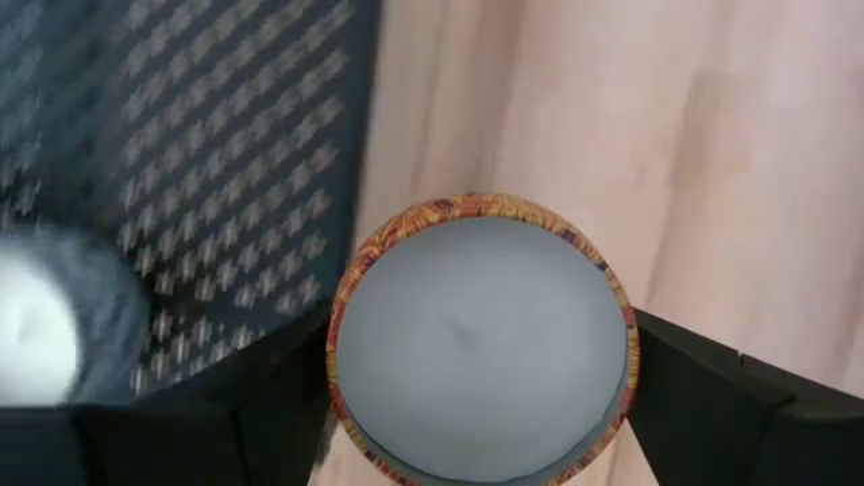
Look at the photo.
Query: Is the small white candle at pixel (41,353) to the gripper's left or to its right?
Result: left
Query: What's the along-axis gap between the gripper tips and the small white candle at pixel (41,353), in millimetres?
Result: 17
